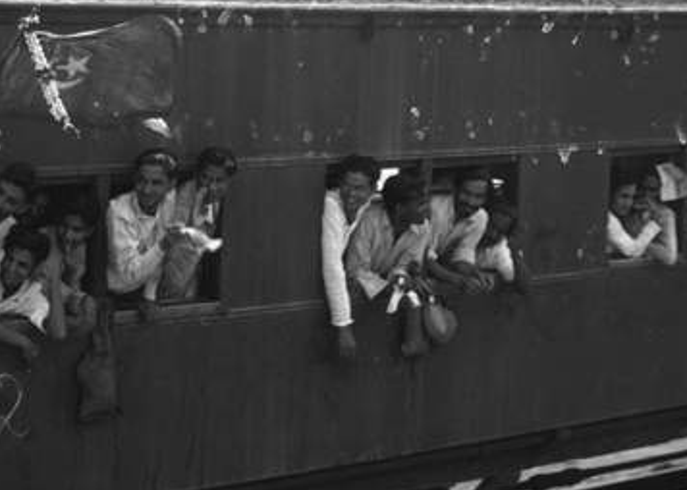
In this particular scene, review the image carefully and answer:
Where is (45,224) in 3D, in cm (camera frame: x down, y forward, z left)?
(-8, 813, 115)

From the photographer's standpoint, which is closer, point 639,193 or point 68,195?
point 68,195

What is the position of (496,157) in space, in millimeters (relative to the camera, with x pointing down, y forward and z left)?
(-408, 9779, -713)

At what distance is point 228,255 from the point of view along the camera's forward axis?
8631 mm

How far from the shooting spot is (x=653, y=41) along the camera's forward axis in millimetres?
10464

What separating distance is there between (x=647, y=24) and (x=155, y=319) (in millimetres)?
3340

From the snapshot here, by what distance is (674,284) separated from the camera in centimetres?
1082

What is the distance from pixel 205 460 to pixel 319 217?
45.3 inches

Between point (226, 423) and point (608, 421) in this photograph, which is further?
point (608, 421)

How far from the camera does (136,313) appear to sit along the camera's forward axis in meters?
8.29

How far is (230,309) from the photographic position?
341 inches

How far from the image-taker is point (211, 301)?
8644 mm

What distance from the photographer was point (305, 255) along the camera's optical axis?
29.3 ft

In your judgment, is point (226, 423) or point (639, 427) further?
point (639, 427)

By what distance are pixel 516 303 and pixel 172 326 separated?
2114 mm

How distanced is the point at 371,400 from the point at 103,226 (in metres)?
1.73

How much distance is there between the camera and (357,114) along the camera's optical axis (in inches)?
356

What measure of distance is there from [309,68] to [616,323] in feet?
8.27

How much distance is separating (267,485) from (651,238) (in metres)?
2.71

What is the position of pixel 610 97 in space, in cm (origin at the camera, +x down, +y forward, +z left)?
(-72, 1025, -130)

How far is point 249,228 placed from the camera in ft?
28.5
